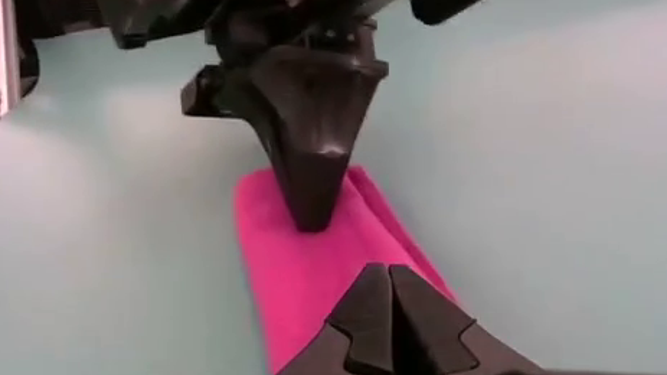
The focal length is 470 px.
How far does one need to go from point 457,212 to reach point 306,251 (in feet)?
0.283

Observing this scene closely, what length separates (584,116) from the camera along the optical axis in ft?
1.049

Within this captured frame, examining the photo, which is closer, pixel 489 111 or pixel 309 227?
pixel 309 227

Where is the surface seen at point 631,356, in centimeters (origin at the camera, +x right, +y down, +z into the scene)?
(11.2, 6.4, 17.1)

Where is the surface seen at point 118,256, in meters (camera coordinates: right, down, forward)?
(-0.119, 0.038, 0.256)

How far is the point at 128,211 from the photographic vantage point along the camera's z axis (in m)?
0.289

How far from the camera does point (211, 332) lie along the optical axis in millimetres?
205

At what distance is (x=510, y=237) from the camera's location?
9.19 inches

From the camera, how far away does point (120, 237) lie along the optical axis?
0.269 meters

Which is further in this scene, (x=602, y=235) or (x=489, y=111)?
(x=489, y=111)

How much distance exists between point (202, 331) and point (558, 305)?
0.510 feet

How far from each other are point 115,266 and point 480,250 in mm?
192

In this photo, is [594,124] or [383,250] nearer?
[383,250]

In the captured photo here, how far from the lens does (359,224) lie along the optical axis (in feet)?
0.783

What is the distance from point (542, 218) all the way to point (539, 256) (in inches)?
1.18

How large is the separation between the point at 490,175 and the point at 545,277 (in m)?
0.085

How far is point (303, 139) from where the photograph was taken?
222mm

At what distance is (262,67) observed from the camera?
0.730 ft

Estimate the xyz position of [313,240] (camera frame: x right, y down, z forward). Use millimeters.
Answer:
(-10, 27, 236)

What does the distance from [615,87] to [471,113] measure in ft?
0.361

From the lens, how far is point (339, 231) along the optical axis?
0.237 metres
